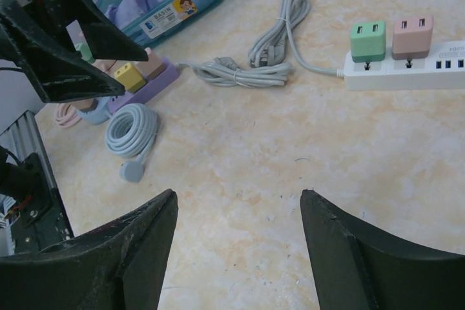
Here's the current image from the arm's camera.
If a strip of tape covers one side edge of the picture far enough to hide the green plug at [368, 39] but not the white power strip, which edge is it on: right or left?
left
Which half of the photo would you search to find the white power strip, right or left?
right
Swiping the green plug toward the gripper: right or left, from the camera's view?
left
